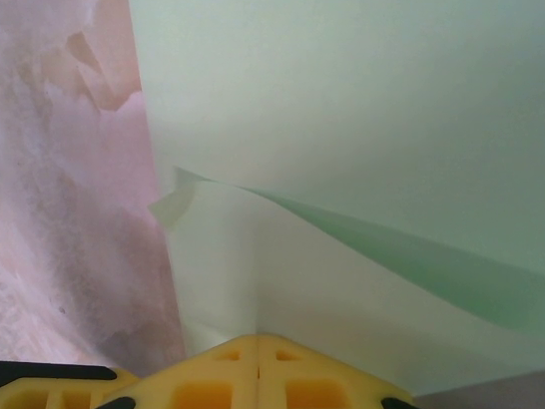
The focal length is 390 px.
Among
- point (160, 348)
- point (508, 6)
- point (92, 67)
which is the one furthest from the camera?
point (160, 348)

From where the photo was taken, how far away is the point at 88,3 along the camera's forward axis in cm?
9.3

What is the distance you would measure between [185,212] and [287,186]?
0.032 metres

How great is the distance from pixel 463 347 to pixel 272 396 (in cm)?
3.2

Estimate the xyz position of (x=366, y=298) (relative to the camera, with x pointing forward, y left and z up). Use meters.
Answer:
(0.071, -0.017, -0.017)

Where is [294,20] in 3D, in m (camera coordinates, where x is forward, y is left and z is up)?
(0.063, -0.004, 0.030)

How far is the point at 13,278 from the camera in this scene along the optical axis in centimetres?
19.9

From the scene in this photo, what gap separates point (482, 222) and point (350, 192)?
0.020 metres

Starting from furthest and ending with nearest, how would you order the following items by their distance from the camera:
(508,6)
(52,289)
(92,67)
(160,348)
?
(52,289), (160,348), (92,67), (508,6)

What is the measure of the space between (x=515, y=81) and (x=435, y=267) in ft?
0.094

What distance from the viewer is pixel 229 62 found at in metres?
0.073

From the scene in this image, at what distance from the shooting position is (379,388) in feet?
0.219

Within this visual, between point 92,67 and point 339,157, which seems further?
point 92,67

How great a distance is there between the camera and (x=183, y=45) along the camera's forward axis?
0.259 feet

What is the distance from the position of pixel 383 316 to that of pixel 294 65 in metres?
0.046

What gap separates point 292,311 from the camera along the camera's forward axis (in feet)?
0.274

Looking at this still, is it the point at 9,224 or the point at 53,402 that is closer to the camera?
the point at 53,402

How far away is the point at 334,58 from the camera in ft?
0.201

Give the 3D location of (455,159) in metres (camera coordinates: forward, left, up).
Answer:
(0.055, -0.026, 0.006)

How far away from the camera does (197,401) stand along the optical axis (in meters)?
0.071

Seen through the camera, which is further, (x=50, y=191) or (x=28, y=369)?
(x=50, y=191)

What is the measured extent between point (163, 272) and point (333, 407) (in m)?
0.059

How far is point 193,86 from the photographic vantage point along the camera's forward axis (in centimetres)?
8.1
